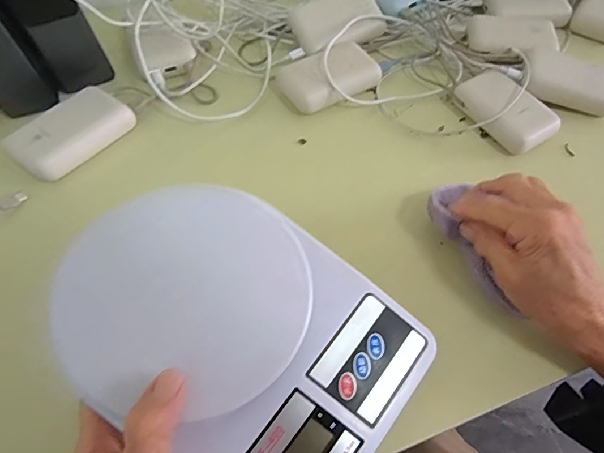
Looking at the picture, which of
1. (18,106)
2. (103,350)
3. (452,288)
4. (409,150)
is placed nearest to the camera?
(103,350)

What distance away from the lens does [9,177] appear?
0.443 metres

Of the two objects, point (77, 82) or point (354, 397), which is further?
point (77, 82)

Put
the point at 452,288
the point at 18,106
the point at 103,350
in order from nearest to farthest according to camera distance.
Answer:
the point at 103,350 < the point at 452,288 < the point at 18,106

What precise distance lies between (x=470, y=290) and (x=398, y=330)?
0.302 ft

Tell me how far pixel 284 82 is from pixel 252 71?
0.056 metres

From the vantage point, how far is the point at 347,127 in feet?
1.485

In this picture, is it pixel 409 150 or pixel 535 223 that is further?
pixel 409 150

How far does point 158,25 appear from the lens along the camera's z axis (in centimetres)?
49.9

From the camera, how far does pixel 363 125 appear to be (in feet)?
1.482

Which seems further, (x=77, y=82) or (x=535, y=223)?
(x=77, y=82)

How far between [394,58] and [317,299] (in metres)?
0.352

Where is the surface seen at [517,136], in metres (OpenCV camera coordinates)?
(0.211, -0.089, 0.400)

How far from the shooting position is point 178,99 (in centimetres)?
48.4

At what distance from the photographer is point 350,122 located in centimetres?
45.5

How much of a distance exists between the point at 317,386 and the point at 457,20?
0.493 meters

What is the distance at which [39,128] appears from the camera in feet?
1.458

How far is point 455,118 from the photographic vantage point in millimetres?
450

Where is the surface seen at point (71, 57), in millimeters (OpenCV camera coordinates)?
(-232, -172, 500)

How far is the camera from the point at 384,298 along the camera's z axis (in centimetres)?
28.4

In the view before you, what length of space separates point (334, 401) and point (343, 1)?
0.440 meters

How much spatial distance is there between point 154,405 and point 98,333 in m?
0.053

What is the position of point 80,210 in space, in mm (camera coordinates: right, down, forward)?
(-211, -14, 460)
